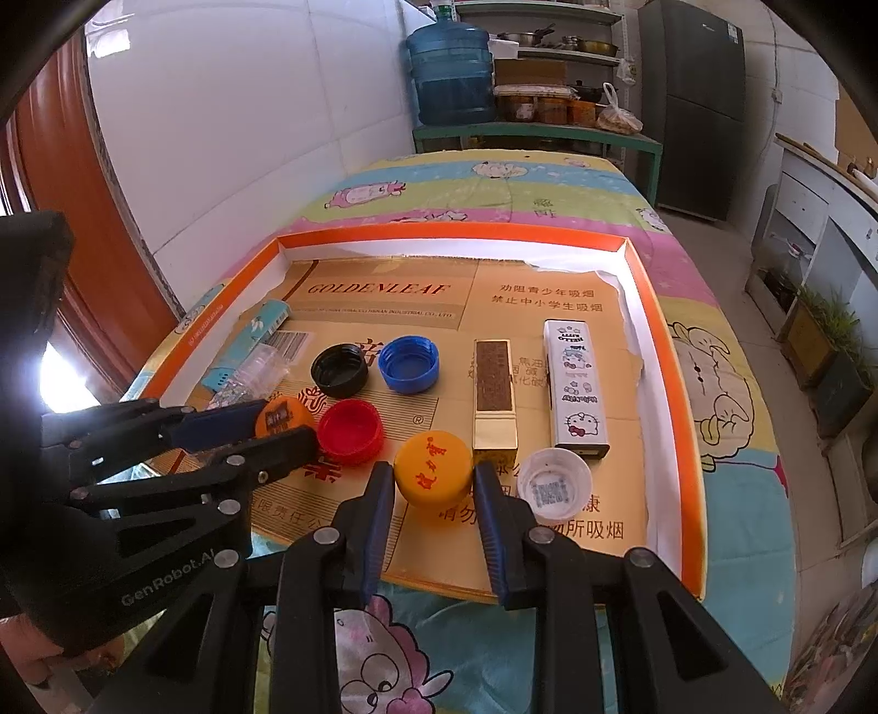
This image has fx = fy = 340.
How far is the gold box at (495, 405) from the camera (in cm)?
14.1
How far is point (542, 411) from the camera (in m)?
0.156
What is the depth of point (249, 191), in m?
0.341
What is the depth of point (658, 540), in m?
0.106
